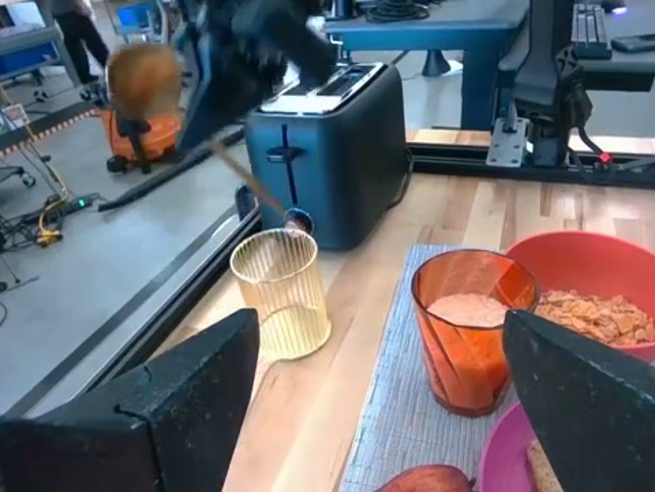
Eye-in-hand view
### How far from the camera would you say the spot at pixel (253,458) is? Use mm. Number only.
350

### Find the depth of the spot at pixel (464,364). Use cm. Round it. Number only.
31

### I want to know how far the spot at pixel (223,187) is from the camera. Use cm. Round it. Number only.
258

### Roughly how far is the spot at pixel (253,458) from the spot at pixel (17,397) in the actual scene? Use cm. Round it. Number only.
157

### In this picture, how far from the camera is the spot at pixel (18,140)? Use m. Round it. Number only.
3.22

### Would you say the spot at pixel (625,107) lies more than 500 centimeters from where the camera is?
nope

